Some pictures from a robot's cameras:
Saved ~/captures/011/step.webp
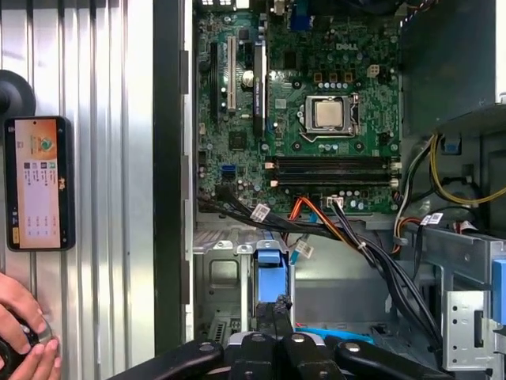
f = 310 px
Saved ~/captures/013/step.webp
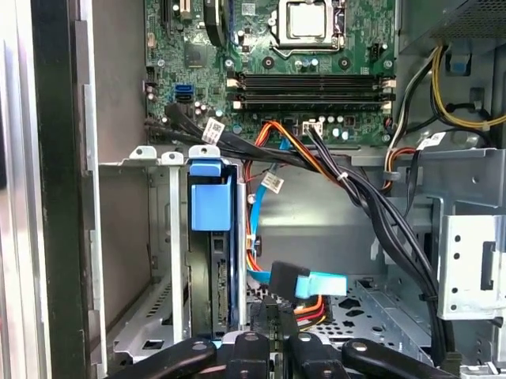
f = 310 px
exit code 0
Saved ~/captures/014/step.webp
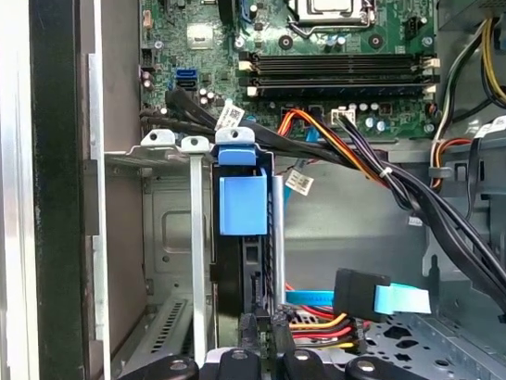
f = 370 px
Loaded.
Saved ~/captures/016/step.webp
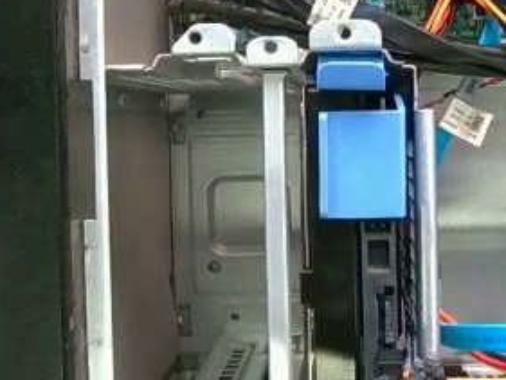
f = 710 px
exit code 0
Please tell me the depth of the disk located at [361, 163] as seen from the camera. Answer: approx. 17.1cm
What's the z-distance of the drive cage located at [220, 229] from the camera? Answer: approx. 33.4cm
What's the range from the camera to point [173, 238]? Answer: approx. 33.6cm
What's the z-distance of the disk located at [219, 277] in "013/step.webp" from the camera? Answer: approx. 18.5cm
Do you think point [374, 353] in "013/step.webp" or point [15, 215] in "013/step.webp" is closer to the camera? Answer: point [374, 353] in "013/step.webp"
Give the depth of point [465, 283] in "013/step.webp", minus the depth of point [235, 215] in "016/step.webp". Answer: -15.7cm
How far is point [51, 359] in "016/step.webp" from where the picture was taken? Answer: approx. 16.8cm
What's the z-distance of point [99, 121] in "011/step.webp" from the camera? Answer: approx. 39.5cm
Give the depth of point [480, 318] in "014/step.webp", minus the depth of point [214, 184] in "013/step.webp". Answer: 8.8cm
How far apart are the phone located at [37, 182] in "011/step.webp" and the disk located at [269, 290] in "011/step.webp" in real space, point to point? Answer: approx. 32.6cm
